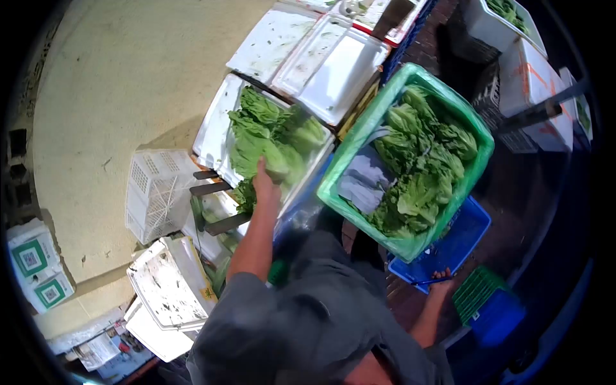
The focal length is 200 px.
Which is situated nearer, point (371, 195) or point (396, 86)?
point (396, 86)

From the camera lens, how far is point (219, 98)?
2.654 ft

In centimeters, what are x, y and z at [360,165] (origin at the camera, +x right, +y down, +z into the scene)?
(20.4, -7.0, 68.2)

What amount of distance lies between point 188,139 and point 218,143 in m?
0.21

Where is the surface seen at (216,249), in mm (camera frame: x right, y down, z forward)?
(-501, 373, 1016)

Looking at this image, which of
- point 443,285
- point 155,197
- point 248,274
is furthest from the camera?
point 155,197

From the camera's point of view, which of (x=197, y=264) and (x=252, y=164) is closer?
(x=252, y=164)

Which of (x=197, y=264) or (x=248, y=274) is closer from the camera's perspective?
(x=248, y=274)

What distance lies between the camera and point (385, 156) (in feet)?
2.04

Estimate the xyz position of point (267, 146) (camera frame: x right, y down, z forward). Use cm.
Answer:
(-10.3, -11.3, 55.3)

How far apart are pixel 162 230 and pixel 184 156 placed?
41.7cm

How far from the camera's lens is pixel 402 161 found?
1.974 ft

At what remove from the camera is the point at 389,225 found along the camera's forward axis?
25.20 inches

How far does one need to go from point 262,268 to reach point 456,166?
2.289ft

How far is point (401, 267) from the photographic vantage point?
1010 millimetres

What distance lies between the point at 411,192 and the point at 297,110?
508mm

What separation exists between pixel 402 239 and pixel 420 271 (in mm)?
787

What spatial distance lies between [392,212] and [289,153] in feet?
1.38

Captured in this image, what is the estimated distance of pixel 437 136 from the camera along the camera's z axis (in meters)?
0.60

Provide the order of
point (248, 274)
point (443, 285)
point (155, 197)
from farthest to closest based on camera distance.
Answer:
1. point (155, 197)
2. point (443, 285)
3. point (248, 274)

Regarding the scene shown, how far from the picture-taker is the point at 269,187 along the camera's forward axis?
1.736ft

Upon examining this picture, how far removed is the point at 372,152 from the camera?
670 mm

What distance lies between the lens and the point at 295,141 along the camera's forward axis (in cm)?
72.1
